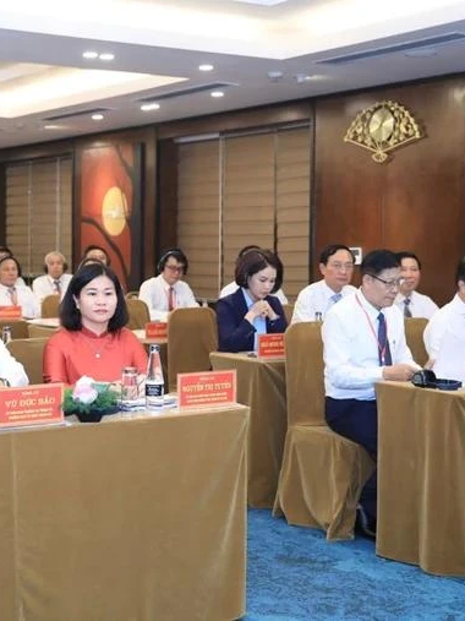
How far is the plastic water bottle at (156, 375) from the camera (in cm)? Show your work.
Edges: (153, 344), (156, 407)
Real span ≈ 21.7 cm
Span in the image = √((156 - 153)² + (407 - 344)²) = 63 px
Focal length ≈ 980 px
Distance from the camera = focal length · real span / span in the image = 980 · 21.7 / 63 = 337.6 cm
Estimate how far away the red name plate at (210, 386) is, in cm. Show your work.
Edges: (177, 391), (236, 386)
Real span ≈ 20.5 cm
Span in the image = √((236 - 177)² + (391 - 386)²) = 59 px
Distance from the camera = focal length · real span / span in the image = 980 · 20.5 / 59 = 340.5 cm
